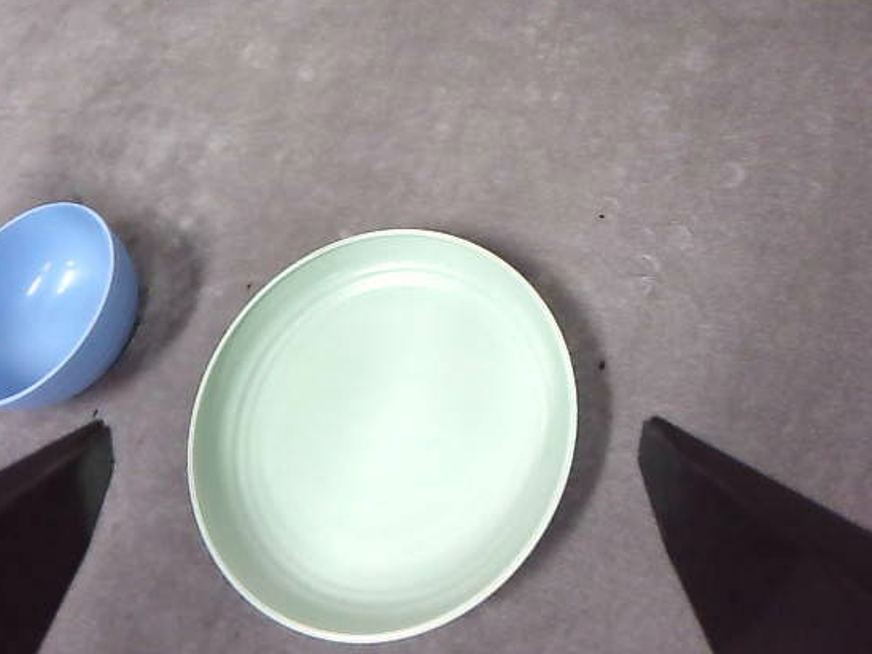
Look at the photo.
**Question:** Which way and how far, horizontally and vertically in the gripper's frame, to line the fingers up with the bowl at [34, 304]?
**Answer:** 23.1cm left; 12.6cm down

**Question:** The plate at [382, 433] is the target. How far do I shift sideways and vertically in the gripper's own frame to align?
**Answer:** 0.3cm right; 13.4cm down

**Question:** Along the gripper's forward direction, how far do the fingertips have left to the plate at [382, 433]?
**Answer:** ~20.1cm

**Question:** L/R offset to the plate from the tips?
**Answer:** 0.3cm right

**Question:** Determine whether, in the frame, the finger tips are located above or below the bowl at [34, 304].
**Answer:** below

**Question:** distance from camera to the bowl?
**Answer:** ~48.7cm

